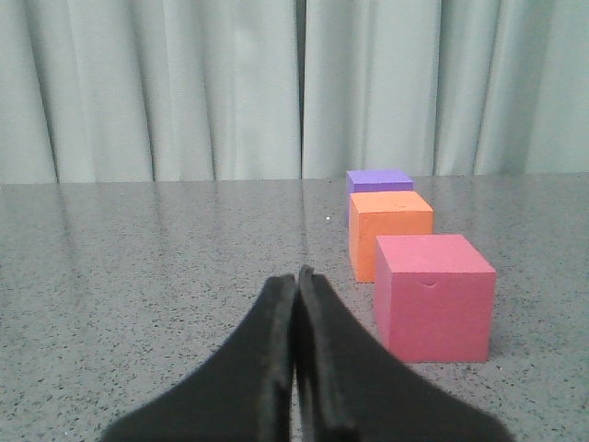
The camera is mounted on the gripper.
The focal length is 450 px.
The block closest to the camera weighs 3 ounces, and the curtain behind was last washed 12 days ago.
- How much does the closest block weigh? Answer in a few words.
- 3 ounces
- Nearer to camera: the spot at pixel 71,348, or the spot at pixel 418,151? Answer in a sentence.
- In this photo, of the spot at pixel 71,348 and the spot at pixel 418,151, the one closer to the camera is the spot at pixel 71,348.
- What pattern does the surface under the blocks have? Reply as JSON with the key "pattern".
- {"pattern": "speckled"}
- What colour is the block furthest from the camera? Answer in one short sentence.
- The furthest block is purple.
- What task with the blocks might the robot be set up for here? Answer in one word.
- Grasping
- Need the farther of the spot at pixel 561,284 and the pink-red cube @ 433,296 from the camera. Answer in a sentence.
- Of the spot at pixel 561,284 and the pink-red cube @ 433,296, the more remote from the camera is the spot at pixel 561,284.
